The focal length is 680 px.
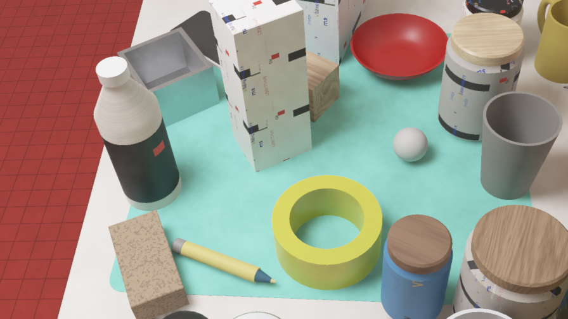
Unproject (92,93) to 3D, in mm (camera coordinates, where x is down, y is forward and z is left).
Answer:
(-206, 2141, 599)

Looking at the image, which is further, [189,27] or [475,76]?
[189,27]

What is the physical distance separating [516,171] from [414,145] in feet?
0.378

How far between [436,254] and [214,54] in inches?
18.63

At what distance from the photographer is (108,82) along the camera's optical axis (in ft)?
2.134

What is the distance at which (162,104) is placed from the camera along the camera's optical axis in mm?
833

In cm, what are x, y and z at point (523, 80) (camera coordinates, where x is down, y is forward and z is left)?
(-10.1, 87.0, -30.6)

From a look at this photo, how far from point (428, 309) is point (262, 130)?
0.263 m

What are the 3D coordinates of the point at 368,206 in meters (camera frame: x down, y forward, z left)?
(0.048, 0.697, -0.086)

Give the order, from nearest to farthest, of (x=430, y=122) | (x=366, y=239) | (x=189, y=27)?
(x=366, y=239)
(x=430, y=122)
(x=189, y=27)

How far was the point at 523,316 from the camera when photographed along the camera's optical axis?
21.77 inches

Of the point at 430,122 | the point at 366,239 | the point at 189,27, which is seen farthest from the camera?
the point at 189,27

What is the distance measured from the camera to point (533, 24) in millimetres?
941

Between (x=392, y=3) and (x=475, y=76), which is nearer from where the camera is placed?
(x=475, y=76)

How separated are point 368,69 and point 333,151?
12.3 centimetres

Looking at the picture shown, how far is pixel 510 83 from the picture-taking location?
0.741 metres

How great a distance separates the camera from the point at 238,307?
68.6 centimetres

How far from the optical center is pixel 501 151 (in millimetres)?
687

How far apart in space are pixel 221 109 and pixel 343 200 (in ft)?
0.763

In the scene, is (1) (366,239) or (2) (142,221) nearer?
(1) (366,239)

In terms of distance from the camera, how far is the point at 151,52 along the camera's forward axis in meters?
0.884

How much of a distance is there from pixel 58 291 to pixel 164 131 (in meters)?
1.105

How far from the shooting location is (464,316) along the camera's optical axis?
0.551 meters
